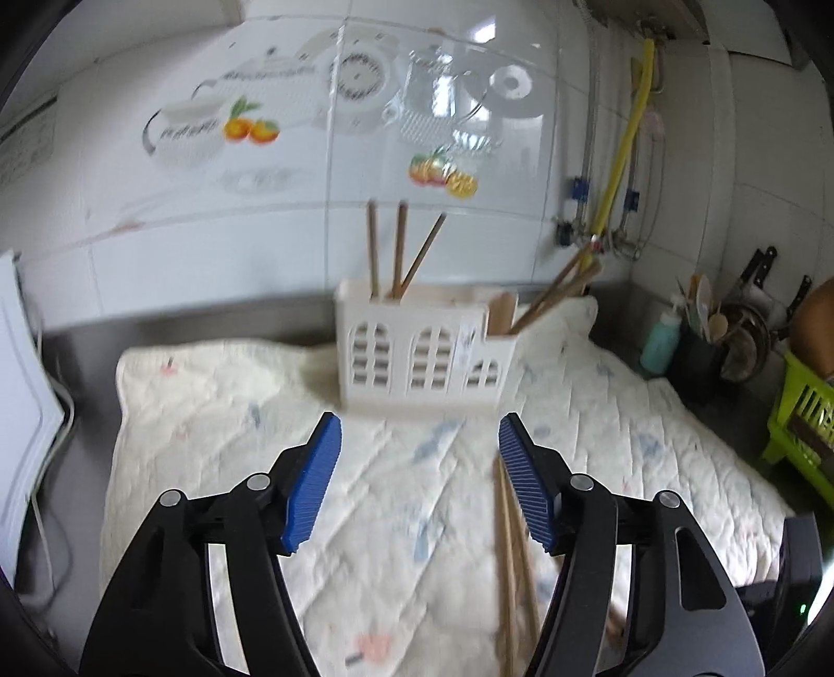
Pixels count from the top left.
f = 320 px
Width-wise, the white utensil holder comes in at 18.6 centimetres.
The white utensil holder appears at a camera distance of 32.2 centimetres.
